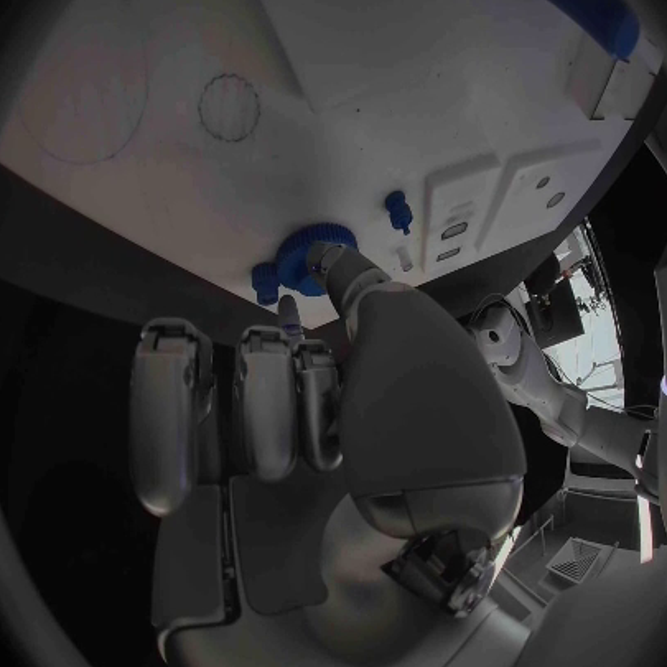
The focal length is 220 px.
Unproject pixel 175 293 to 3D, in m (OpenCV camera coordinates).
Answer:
(-0.130, -0.024, 0.154)

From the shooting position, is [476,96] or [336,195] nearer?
[476,96]

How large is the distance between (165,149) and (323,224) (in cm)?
9.4

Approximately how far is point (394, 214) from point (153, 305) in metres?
0.203

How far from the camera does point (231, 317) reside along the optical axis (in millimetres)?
226

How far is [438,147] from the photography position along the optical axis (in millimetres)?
94

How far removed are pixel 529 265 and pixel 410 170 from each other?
16.96 inches

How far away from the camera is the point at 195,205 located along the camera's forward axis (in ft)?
0.297

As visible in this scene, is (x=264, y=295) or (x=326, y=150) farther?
(x=264, y=295)

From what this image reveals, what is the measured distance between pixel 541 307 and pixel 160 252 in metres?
1.914

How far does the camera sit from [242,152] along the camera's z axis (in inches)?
3.02

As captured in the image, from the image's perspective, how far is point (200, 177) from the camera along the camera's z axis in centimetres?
7.9

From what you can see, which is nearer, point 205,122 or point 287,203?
point 205,122

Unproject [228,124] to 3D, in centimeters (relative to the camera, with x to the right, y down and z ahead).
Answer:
(-4.1, -6.3, 6.4)

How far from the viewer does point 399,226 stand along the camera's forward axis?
0.124 m

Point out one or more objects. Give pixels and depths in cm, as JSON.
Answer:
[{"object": "board", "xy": [364, 71], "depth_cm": 5.4}]

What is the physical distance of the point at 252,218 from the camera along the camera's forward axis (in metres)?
0.112

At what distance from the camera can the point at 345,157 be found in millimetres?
93
